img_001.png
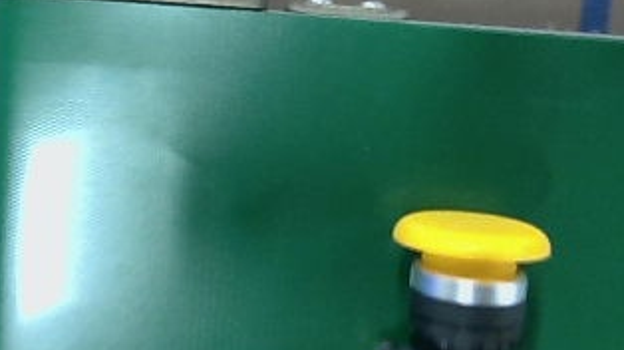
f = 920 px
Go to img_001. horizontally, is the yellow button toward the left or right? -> right
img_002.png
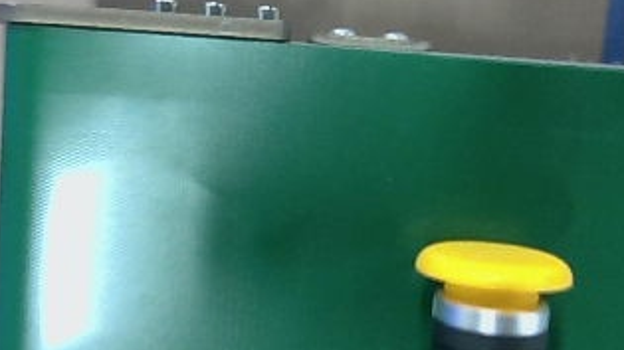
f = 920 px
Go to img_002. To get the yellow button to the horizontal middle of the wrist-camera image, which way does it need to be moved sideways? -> left
